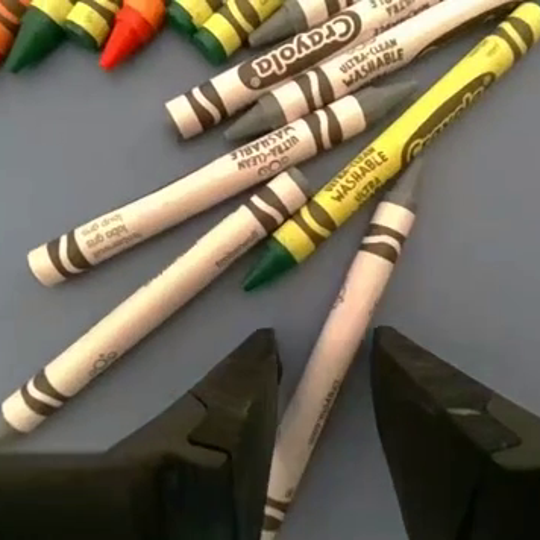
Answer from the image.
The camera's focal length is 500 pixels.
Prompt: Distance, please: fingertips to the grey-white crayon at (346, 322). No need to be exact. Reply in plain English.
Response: The straight-line distance between the gripper tips and the grey-white crayon at (346, 322) is 1 centimetre.

